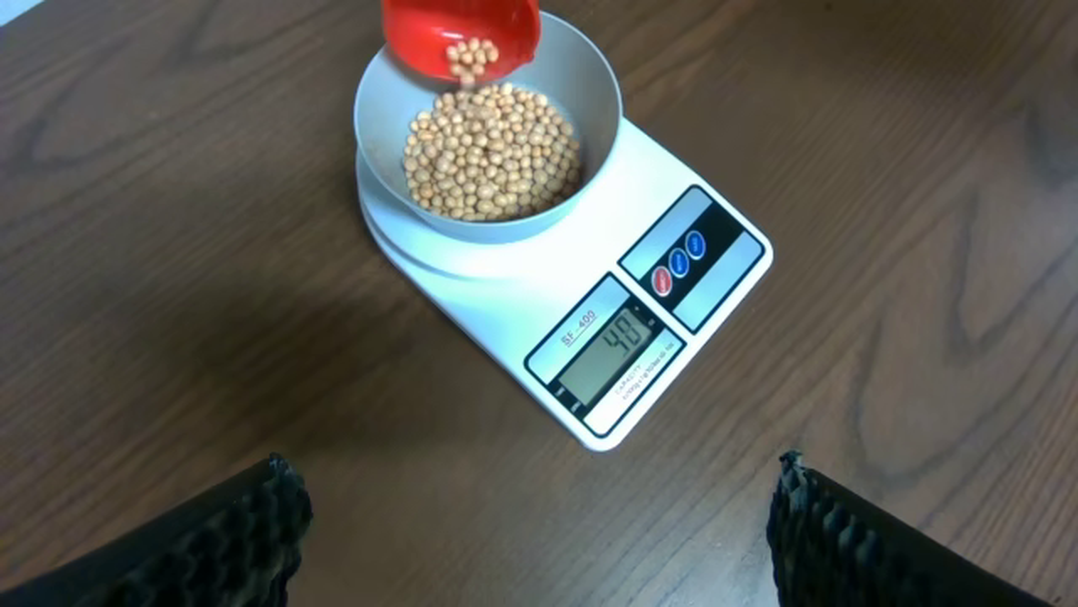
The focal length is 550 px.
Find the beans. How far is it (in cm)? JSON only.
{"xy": [494, 150], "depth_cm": 27.4}
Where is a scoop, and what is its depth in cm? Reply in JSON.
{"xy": [458, 31], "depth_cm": 24.2}
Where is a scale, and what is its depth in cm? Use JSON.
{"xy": [504, 312], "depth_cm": 27.9}
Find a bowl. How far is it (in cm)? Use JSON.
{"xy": [600, 103], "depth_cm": 26.3}
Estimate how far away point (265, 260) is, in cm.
30.8
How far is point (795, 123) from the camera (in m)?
0.348
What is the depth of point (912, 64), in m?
0.366
